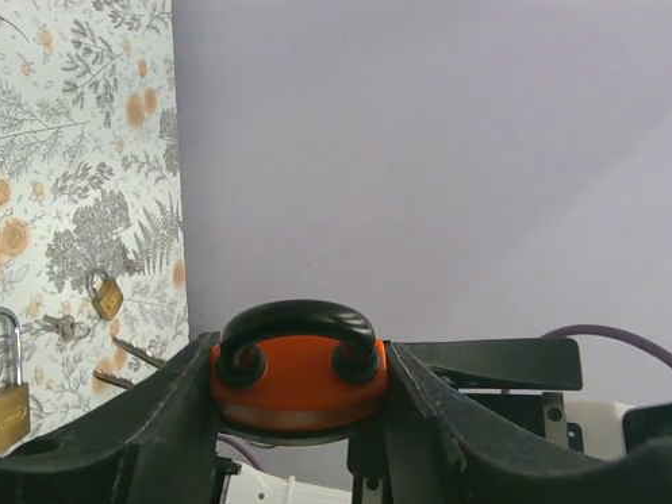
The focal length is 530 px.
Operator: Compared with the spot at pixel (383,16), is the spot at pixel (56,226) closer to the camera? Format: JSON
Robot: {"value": true}
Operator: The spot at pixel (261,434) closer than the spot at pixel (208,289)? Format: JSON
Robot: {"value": true}
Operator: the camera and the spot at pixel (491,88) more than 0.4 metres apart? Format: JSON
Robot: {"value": true}
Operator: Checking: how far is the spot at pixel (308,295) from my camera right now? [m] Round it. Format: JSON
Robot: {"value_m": 0.79}
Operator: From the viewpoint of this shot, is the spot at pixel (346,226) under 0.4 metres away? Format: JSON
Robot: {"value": false}
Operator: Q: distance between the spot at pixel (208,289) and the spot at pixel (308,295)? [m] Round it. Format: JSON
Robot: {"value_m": 0.16}
